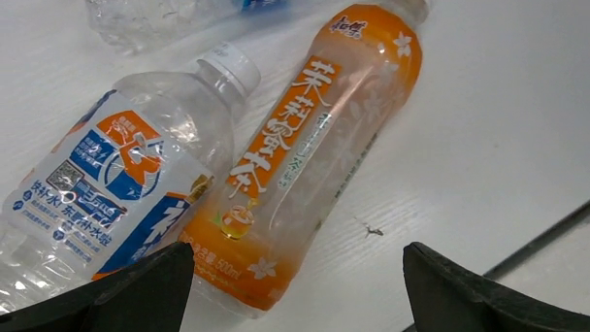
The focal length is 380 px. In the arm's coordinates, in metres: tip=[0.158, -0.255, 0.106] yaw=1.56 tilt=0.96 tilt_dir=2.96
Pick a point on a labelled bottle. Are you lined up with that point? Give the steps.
Labelled bottle: pixel (250, 233)
Spot straight below the gripper: (284, 246)
Gap right in the image ≈ -0.016 m
Gap up in the image ≈ 0.007 m
Image right, in the arm's axes = (cos(yaw), sin(yaw)) = (cos(1.56), sin(1.56)) = (0.011, 1.000)
Image up, in the arm's axes = (-sin(yaw), cos(yaw)) = (-1.000, 0.011)
Move = gap right × image right + gap up × image up = -0.016 × (0.011, 1.000) + 0.007 × (-1.000, 0.011) = (-0.007, -0.016) m
Goal = tip + move = (0.158, -0.255) + (-0.007, -0.016) = (0.151, -0.271) m
Distance to move = √((-0.007)² + (-0.016)²) = 0.017 m
Lined up (within 0.02 m)? 0.017 < 0.02, so yes
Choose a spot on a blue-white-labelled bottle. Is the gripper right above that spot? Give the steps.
Blue-white-labelled bottle: pixel (141, 10)
Spot straight below the gripper: (284, 246)
Gap right in the image ≈ -0.073 m
Gap up in the image ≈ 0.129 m
Image right, in the arm's axes = (cos(yaw), sin(yaw)) = (cos(1.56), sin(1.56)) = (0.011, 1.000)
Image up, in the arm's axes = (-sin(yaw), cos(yaw)) = (-1.000, 0.011)
Move = gap right × image right + gap up × image up = -0.073 × (0.011, 1.000) + 0.129 × (-1.000, 0.011) = (-0.130, -0.072) m
Goal = tip + move = (0.158, -0.255) + (-0.130, -0.072) = (0.028, -0.327) m
Distance to move = √((-0.130)² + (-0.072)²) = 0.149 m
Lined up (within 0.02 m)? 0.149 ≥ 0.02, so no
